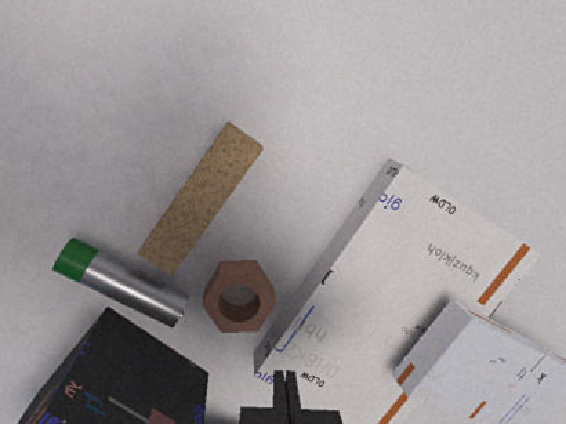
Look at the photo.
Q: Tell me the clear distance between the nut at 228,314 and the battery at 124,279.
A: 0.7 cm
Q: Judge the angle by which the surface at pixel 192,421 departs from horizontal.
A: 90 deg
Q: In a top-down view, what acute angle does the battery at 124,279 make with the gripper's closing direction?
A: 29 deg
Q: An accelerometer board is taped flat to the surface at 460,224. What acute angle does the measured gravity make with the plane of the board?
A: 90 deg
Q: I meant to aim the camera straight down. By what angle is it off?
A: 18 deg
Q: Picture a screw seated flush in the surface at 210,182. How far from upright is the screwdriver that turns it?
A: 0 deg
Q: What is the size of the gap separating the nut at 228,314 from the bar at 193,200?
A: 1.8 cm
